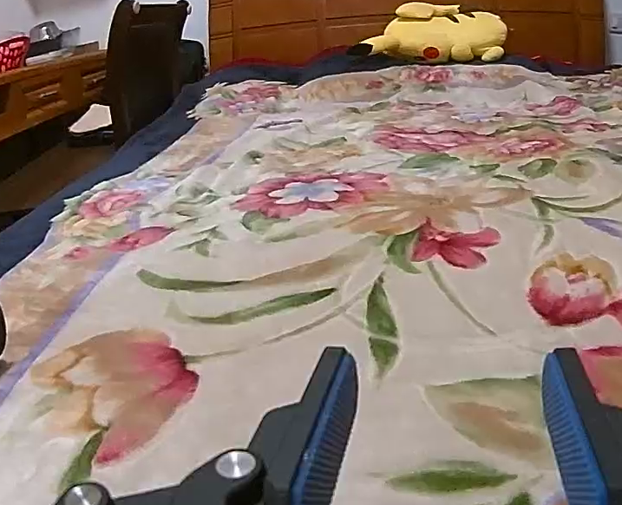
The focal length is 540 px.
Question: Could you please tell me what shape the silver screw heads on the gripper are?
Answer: Round, like discs

Question: Which of these two is further from the camera: the floral blanket near (458, 187), the spot at pixel (286, 279)?
Answer: floral blanket near (458, 187)

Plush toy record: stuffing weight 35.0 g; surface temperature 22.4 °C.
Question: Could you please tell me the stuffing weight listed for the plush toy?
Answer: 35.0 g

Question: Of the spot at pixel (507, 446) and the dark chair near (146, 57), which sits deeper in the scene?
Answer: dark chair near (146, 57)

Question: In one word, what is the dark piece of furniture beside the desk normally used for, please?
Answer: Sitting

Question: What's the distance to the spot at pixel (243, 423) from the camera position? [cm] Number only.
Answer: 33

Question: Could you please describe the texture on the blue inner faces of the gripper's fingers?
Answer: The blue inner faces are covered in fine ridges.

